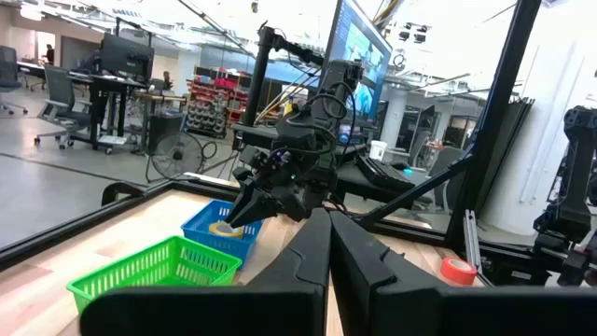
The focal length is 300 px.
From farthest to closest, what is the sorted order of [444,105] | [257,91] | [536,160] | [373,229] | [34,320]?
[444,105] → [536,160] → [257,91] → [373,229] → [34,320]

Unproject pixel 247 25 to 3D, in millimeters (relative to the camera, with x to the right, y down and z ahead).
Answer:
(-758, -2059, 4252)

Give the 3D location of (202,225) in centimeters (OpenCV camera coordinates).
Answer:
(-17.7, 9.8, 54.4)

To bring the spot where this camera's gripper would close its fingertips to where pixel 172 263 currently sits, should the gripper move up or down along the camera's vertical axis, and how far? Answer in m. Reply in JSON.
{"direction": "down", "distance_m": 0.109}

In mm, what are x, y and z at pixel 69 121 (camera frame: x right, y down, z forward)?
(-2642, -564, 3407)

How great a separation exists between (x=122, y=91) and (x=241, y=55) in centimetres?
172.5

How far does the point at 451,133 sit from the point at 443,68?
895 millimetres

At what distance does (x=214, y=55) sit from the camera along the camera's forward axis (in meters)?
4.422

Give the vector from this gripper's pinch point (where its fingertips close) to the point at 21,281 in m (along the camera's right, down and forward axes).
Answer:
(-0.345, 0.113, 0.249)

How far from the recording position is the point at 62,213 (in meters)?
2.013

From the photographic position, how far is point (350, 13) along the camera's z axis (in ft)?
2.516

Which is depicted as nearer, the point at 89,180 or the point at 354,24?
the point at 354,24

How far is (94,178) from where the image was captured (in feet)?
8.782

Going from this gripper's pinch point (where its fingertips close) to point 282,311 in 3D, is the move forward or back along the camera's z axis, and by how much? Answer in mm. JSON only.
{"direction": "back", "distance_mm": 74}

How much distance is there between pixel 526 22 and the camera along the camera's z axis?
0.575 meters

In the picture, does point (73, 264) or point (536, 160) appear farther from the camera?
point (536, 160)

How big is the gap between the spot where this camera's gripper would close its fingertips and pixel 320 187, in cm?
62.5

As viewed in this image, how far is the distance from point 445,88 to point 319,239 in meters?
4.658

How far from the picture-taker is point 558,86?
317.1 cm

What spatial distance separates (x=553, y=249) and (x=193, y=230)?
2.862 ft

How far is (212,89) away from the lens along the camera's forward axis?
13.548 ft

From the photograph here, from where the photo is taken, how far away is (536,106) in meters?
3.346

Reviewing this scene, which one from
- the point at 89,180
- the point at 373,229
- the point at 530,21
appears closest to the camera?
the point at 530,21

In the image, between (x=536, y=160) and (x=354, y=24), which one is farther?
(x=536, y=160)

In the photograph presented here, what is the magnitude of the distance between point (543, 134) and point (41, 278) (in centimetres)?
419.3

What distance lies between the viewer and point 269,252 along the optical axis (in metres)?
0.561

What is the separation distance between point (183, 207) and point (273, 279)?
66.8cm
